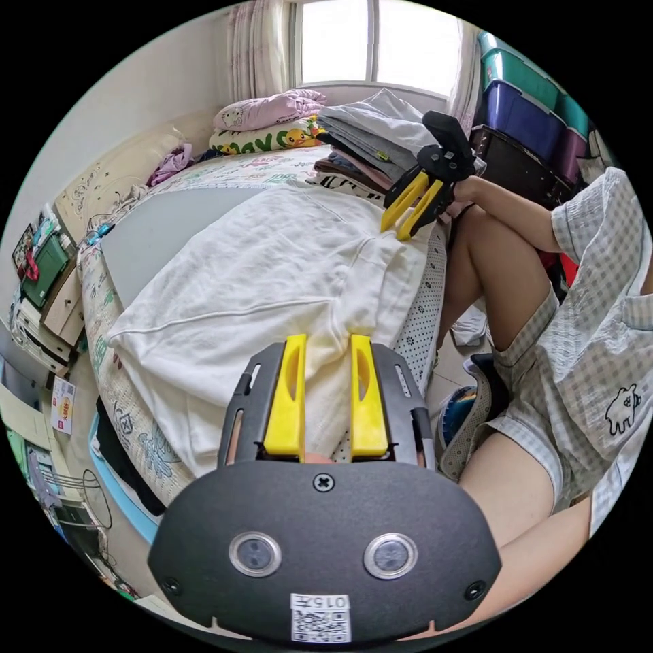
From the viewpoint of this photo, point 470,300 is 436mm away.
Along the camera's viewing axis, point 388,379 is 85mm out.
A straight line from point 330,452 to point 284,283 would be 189mm long.
Along the camera's viewing axis, point 284,283 is 226mm out.
Point 330,452 is at a depth of 140mm.
As the crow flies, point 470,300 to point 186,237 is 719mm.
From the lens, point 378,417 is about 70mm away.
Measured from the camera, point 389,363 is 94mm away.
